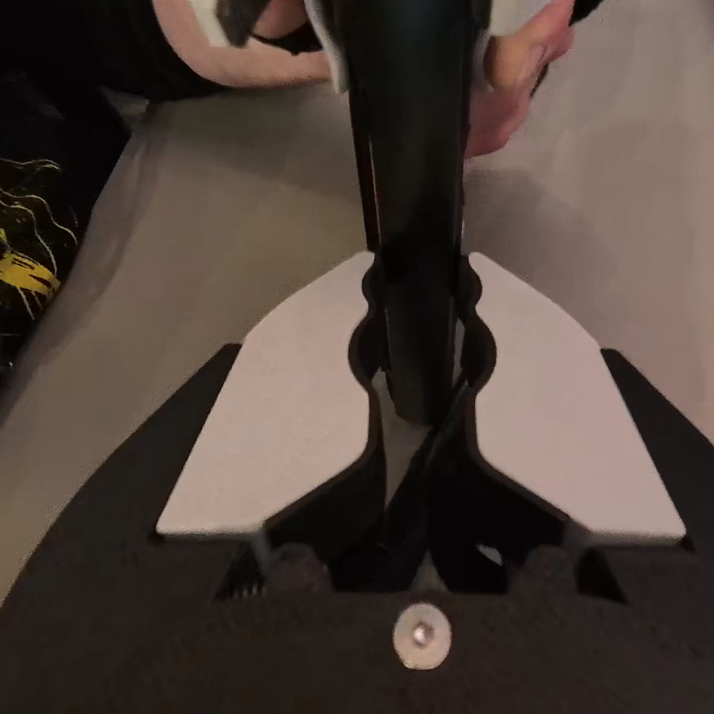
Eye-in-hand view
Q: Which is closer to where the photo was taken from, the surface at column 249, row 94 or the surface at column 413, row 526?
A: That's the surface at column 413, row 526.
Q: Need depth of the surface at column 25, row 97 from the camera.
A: I'd say 29 centimeters.
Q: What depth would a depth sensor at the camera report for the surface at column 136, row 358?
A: It's about 26 centimeters away.
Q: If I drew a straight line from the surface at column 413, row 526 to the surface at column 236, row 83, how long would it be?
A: I'd say 24 centimeters.
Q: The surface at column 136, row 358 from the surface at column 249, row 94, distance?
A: Around 18 centimeters, point to point.
